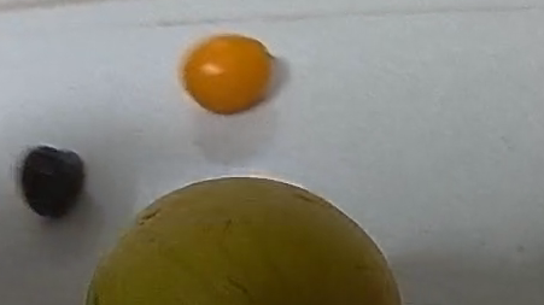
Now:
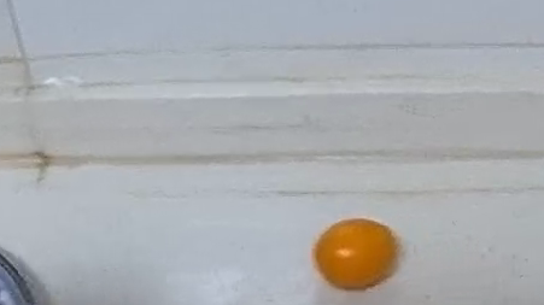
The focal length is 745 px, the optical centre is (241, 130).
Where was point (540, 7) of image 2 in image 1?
out of view
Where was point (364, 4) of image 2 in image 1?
out of view
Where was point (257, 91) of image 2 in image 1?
out of view
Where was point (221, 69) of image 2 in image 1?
out of view
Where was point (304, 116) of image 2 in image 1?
out of view
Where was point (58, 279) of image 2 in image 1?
out of view
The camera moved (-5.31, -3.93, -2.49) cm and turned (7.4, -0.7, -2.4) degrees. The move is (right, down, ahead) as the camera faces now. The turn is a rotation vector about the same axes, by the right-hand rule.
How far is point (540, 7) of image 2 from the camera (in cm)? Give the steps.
Match in image 1: out of view, so can't triangulate
Estimated depth ≈ 36.3 cm
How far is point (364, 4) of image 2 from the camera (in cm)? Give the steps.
Match in image 1: out of view, so can't triangulate
Estimated depth ≈ 37.6 cm
